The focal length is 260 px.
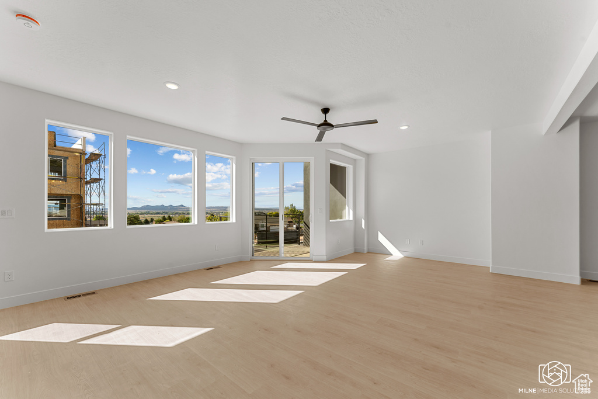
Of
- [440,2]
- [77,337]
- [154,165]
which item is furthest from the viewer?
[154,165]

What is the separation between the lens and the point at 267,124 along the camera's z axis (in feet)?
15.6

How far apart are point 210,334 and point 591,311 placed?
4487mm

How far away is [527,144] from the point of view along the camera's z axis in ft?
15.6

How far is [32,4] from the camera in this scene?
1.97 m

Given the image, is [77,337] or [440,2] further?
[77,337]

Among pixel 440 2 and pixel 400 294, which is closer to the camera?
pixel 440 2

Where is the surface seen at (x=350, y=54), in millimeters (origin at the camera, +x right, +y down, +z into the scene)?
(511, -1447, 2600)

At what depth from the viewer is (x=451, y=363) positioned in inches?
83.2

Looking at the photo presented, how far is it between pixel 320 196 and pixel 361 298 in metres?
2.92

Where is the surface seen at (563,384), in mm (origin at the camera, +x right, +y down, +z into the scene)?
(1937, 1350, 1902)

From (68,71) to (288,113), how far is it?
8.99ft

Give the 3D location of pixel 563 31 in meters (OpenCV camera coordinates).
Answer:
(2.26, -1.43, 2.22)

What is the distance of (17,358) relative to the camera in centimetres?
218

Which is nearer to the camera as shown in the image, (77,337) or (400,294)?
(77,337)

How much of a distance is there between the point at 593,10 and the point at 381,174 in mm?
5268

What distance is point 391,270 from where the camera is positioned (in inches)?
208

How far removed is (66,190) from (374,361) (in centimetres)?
464

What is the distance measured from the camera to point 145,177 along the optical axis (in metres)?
4.77

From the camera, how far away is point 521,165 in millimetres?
4824

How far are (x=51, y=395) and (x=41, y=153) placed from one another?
3200 mm

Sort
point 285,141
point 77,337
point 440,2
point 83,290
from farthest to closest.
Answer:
point 285,141 → point 83,290 → point 77,337 → point 440,2

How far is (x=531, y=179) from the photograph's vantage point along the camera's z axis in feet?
15.5
